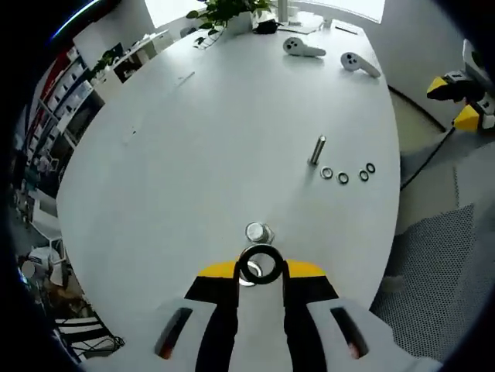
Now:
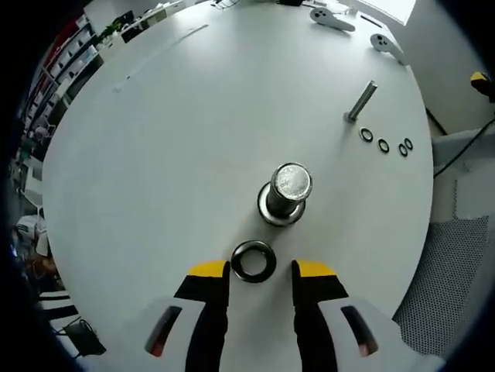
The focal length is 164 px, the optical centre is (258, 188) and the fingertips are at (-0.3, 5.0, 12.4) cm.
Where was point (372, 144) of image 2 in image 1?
[332, 180]
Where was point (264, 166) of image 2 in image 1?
[249, 209]
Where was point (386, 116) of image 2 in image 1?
[348, 147]
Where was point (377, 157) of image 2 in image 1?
[338, 190]
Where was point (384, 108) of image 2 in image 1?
[347, 138]
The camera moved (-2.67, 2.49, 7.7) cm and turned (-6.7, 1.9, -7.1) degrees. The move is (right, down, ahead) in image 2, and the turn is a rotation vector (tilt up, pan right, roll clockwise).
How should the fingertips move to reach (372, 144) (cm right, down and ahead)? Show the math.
In image 1: (332, 180)
Lens distortion: too large to triangulate
Depth by eye: about 15.1 cm
Right of the camera: about 13.1 cm
Down from the camera: about -5.1 cm
From the fingertips = (right, down, depth) - fingertips = (13.1, -5.1, 15.1) - (-0.3, 5.0, 12.4) = (13.4, -10.1, 2.7) cm
Between the fingers? no
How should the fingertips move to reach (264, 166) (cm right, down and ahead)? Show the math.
In image 1: (249, 209)
Lens distortion: small
With the camera's turn undone = (249, 209) rotated by (6.7, -1.9, 7.1) degrees = (242, 188)
Parallax in x = 242 - 264 = -22 px
Pixels from centre = 242 - 258 = -16 px
Depth = (focal length * move right - pixels from centre * move ahead) / parallax = (164 * (-2.67) - (-16) * 7.7) / (-22) = (-437.88 - (-123.2)) / (-22) = -314.68 / (-22) = 14.3 cm
Right of the camera = (x - centre x) * depth / focal length = (264 - 258) * 14.3 / 164 = 0.5 cm
Down from the camera = (y - centre y) * depth / focal length = (166 - 188) * 14.3 / 164 = -1.9 cm
From the fingertips = (right, down, depth) - fingertips = (0.5, -1.9, 14.3) - (-0.3, 5.0, 12.4) = (0.8, -6.9, 1.9) cm
Between the fingers? no
